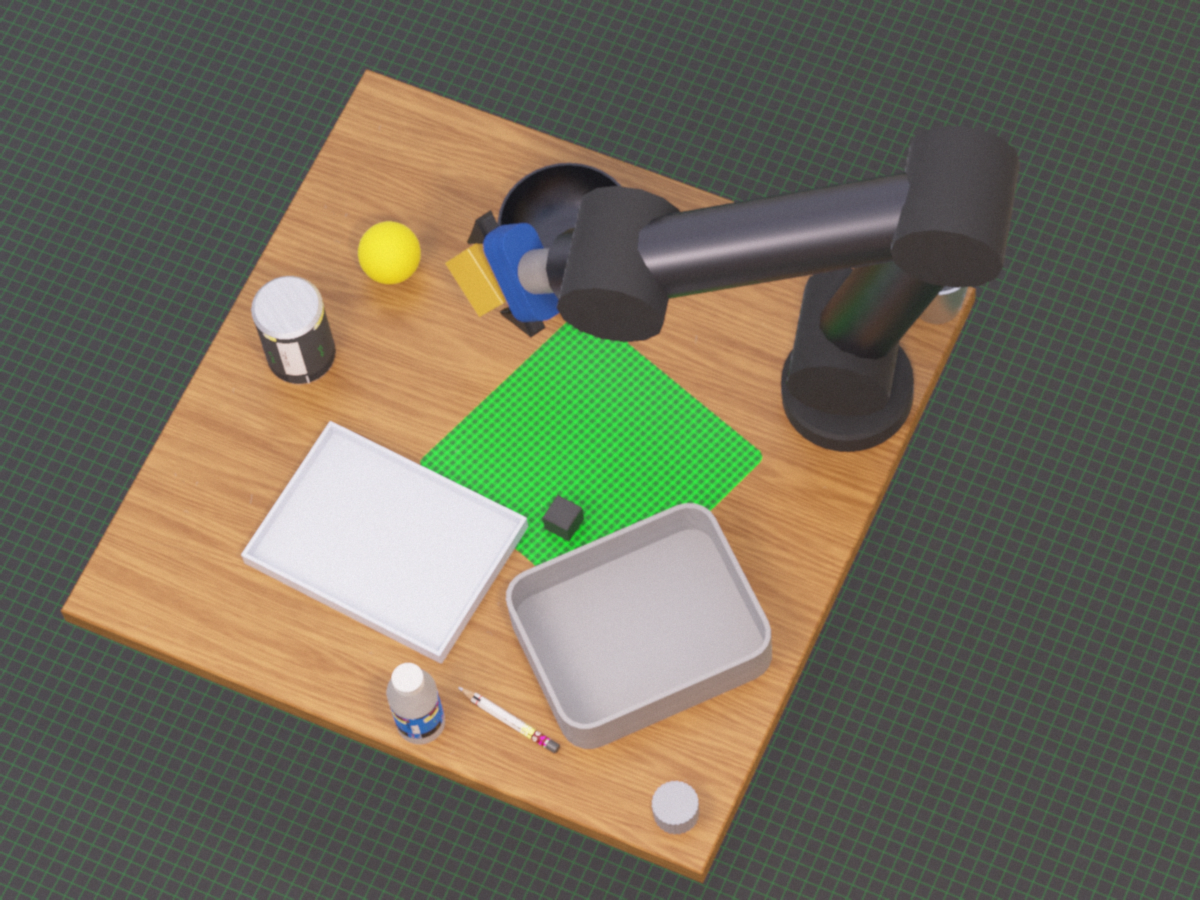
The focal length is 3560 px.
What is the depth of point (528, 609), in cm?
362.2
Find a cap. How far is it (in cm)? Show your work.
Position in the image: (675, 807)
Edges: (670, 782), (680, 833)
Apparent size = √((680 - 670)² + (833 - 782)²) = 52 px
Physical size ≈ 5.1 cm
Depth = focal length · physical size / apparent size = 3560 · 5.1 / 52 = 349.2 cm
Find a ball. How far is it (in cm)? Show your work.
Position in the image: (389, 252)
Edges: (358, 253), (420, 253)
Apparent size = 420 - 358 = 62 px
Physical size ≈ 6.5 cm
Depth = focal length · physical size / apparent size = 3560 · 6.5 / 62 = 373.2 cm
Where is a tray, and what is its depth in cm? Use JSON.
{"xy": [385, 541], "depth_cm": 366.8}
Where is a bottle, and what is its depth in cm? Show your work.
Position in the image: (415, 704)
Edges: (392, 710), (438, 696)
Apparent size = √((438 - 392)² + (710 - 696)²) = 48 px
Physical size ≈ 4.7 cm
Depth = focal length · physical size / apparent size = 3560 · 4.7 / 48 = 348.6 cm
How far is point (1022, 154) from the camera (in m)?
4.89
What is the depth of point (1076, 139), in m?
4.89
